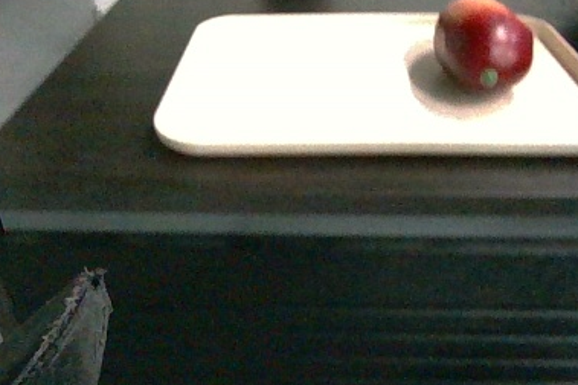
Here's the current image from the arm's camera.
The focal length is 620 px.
Q1. lateral offset of the mango at (482, 43) from the gripper fingers in cm?
A1. right by 11.8 centimeters

Q2. What's the remaining forward stroke to the mango at (482, 43) in cm?
A2. approximately 31.2 centimeters

